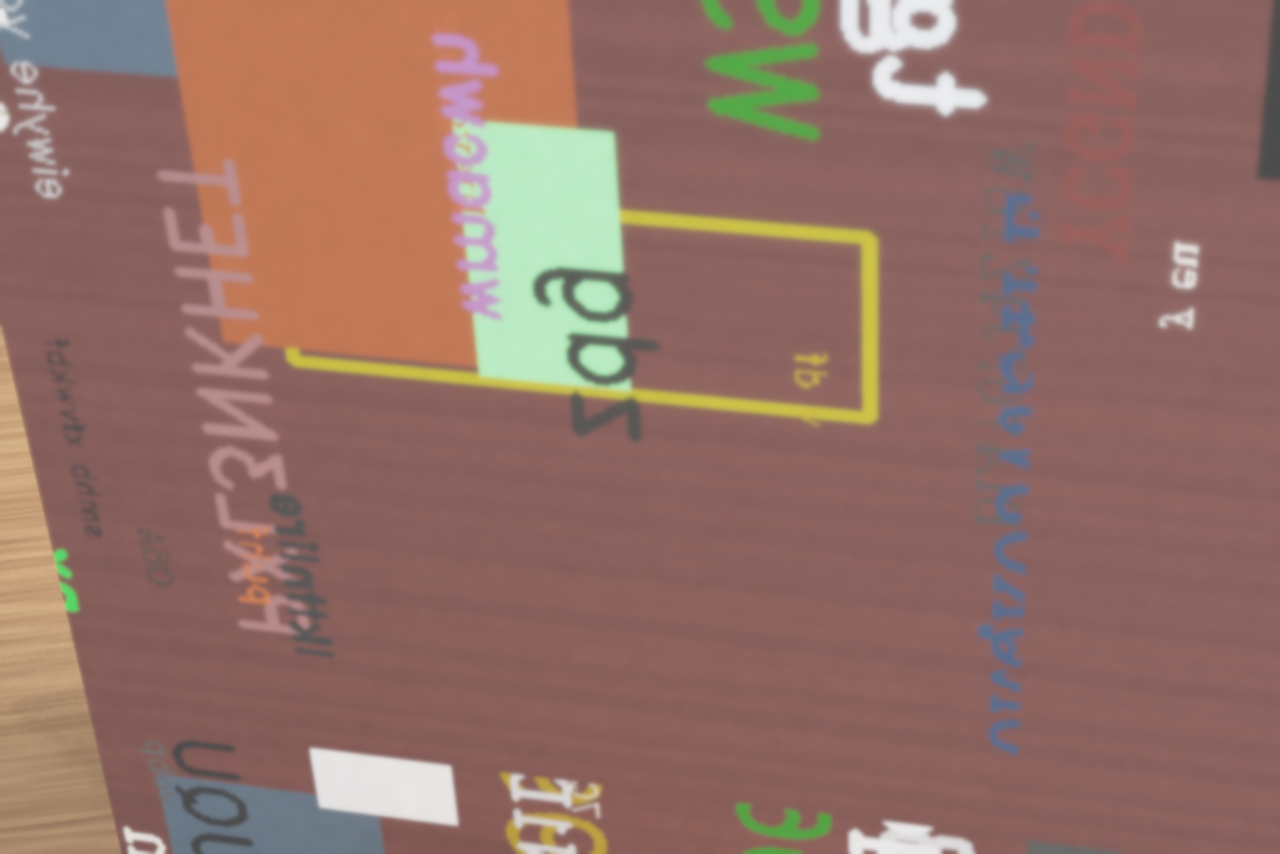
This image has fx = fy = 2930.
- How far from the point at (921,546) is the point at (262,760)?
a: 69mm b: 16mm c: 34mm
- a
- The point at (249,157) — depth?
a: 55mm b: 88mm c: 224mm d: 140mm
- c
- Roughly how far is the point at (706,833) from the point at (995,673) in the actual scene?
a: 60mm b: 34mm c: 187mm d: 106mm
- b
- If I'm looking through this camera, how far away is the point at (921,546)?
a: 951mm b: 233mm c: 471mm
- b
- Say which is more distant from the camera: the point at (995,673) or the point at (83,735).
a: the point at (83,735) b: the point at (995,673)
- a
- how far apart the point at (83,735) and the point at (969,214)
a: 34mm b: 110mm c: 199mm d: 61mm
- c
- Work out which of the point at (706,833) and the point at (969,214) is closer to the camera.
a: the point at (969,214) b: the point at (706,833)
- a
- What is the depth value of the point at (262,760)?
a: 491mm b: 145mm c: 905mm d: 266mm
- d
